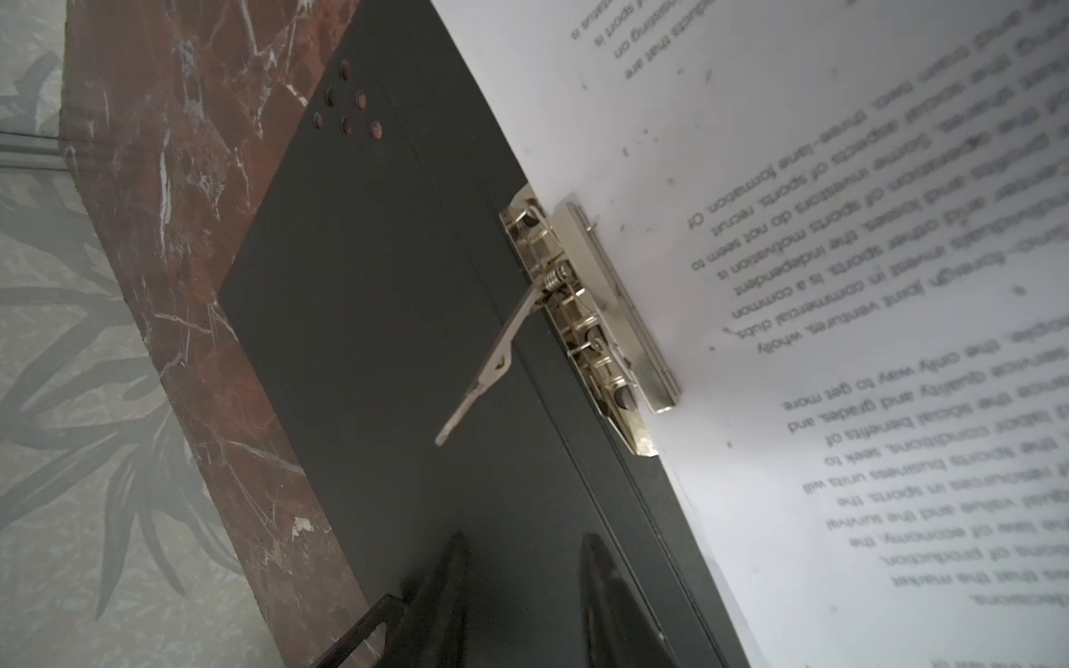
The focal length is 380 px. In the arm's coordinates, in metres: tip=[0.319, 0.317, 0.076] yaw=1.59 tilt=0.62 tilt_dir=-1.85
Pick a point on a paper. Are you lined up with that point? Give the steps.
Paper: at (818, 172)
Where the gripper would land if lowered straight down: (606, 438)
Gap right in the picture ~ 0.049 m
Gap up in the picture ~ 0.084 m
Picture right, in the arm's axes = (cos(yaw), sin(yaw)) = (cos(1.59), sin(1.59)) = (-0.019, 1.000)
Picture up, in the arm's axes = (-sin(yaw), cos(yaw)) = (-1.000, -0.019)
Move = gap right * picture right + gap up * picture up = 0.049 * (-0.019, 1.000) + 0.084 * (-1.000, -0.019) = (-0.085, 0.047) m
Target = tip + move = (0.319, 0.317) + (-0.085, 0.047) = (0.234, 0.364) m
Distance to move = sqrt((-0.085)**2 + 0.047**2) = 0.097 m
Lined up (within 0.02 m)? 0.097 >= 0.02, so no
